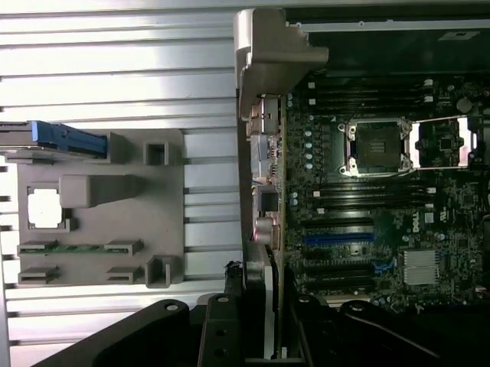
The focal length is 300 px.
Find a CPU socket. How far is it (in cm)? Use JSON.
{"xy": [377, 141], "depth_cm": 38.5}
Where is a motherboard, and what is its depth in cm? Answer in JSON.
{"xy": [380, 172], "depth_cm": 38.8}
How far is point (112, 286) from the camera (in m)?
0.409
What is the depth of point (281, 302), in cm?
11.8
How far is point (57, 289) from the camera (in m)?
0.408
